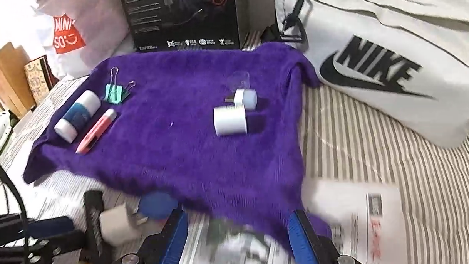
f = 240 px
Q: the white roll @ column 230, row 119 broader than 0.05m
A: no
